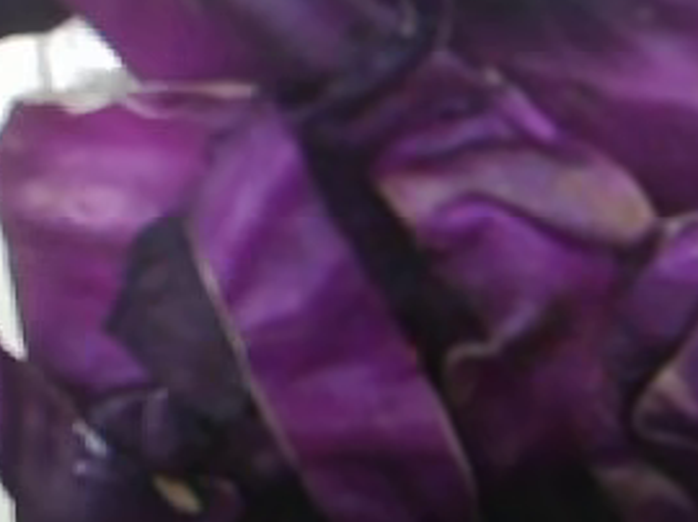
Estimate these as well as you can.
- depth at the spot at column 200, row 148: 11.4 cm
- the spot at column 200, row 148–the spot at column 187, row 104 distance: 0.4 cm
- the spot at column 613, row 417–the spot at column 484, row 213 distance: 2.5 cm
- the spot at column 399, row 83 depth: 10.1 cm
- sensor-to-spot at column 613, row 417 distance: 11.2 cm
- camera-to-spot at column 68, row 251 distance: 11.5 cm
- distance camera to the spot at column 430, row 378: 11.0 cm
